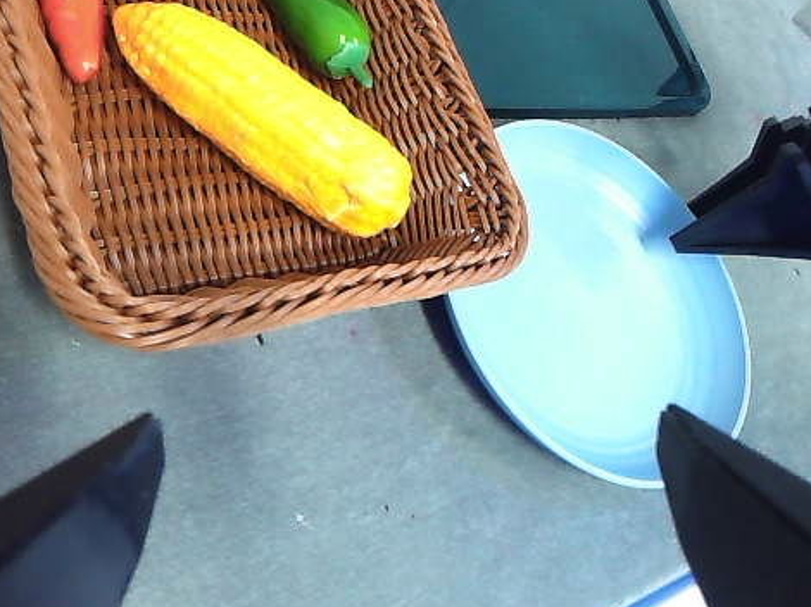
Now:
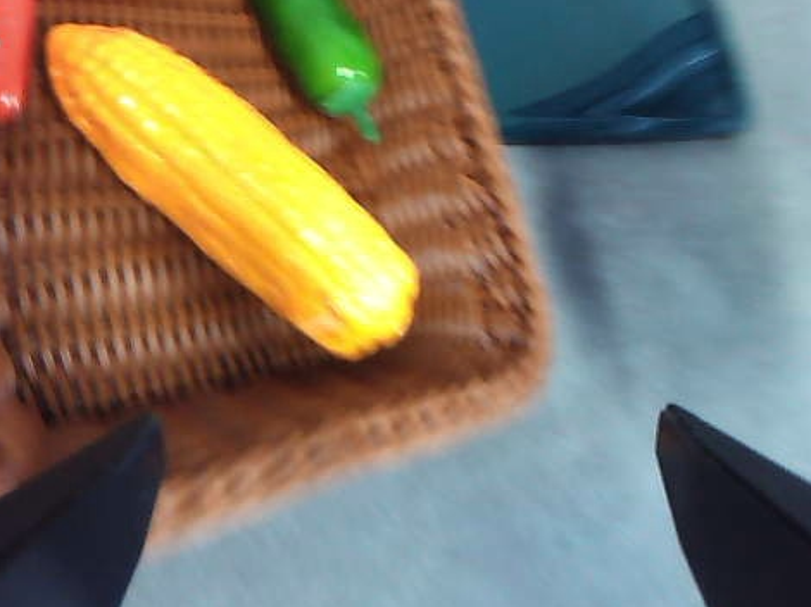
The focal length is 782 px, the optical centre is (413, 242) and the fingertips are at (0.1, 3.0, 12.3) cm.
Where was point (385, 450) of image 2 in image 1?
[398, 299]
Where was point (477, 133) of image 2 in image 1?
[451, 76]
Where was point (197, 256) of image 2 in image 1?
[239, 183]
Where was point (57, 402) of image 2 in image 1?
[139, 285]
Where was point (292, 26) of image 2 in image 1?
[298, 9]
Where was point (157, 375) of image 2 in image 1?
[214, 269]
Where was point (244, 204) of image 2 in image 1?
[275, 117]
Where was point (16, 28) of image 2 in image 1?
[91, 11]
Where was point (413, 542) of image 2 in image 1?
[434, 421]
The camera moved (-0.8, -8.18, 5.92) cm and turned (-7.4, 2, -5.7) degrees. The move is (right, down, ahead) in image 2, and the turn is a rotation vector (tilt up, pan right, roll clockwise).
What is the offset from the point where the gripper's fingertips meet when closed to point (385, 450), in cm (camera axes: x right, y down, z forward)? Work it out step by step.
Same point in image 1: (398, 299)
Lens distortion: small
With the camera's turn undone = (398, 299) rotated by (7.4, -2, 5.7) degrees = (370, 195)
Disparity in y = 195 − 450 = -255 px
Pixels from centre = 195 − 242 = -47 px
Depth = (focal length × move down − pixels from centre × move ahead) ÷ disparity = (782 × (-8.18) − (-47) × 5.92) ÷ (-255) = (-6396.76 − (-278.24)) ÷ (-255) = -6118.52 ÷ (-255) = 24.0 cm
Right of the camera = (x − centre x) × depth ÷ focal length = (385 − 413) × 24.0 ÷ 782 = -0.9 cm
Down from the camera = (y − centre y) × depth ÷ focal length = (450 − 242) × 24.0 ÷ 782 = 6.4 cm
Offset = (right, down, depth) − fingertips = (-0.9, 6.4, 24.0) − (0.1, 3.0, 12.3) = (-1.0, 3.4, 11.7) cm
Would the fingertips close on that exact spot? no
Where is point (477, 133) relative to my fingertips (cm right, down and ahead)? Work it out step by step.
Same point in image 1: (451, 76)
Lens distortion: small
With the camera's turn undone = (451, 76) rotated by (7.4, -2, 5.7) degrees = (447, -29)
Disparity in y = -29 − 133 = -162 px
Pixels from centre = -29 − 242 = -271 px
Depth = (focal length × move down − pixels from centre × move ahead) ÷ disparity = (782 × (-8.18) − (-271) × 5.92) ÷ (-162) = (-6396.76 − (-1604.32)) ÷ (-162) = -4792.44 ÷ (-162) = 29.6 cm
Right of the camera = (x − centre x) × depth ÷ focal length = (477 − 413) × 29.6 ÷ 782 = 2.4 cm
Down from the camera = (y − centre y) × depth ÷ focal length = (133 − 242) × 29.6 ÷ 782 = -4.1 cm
Offset = (right, down, depth) − fingertips = (2.4, -4.1, 29.6) − (0.1, 3.0, 12.3) = (2.3, -7.1, 17.3) cm
Would the fingertips close on that exact spot? no
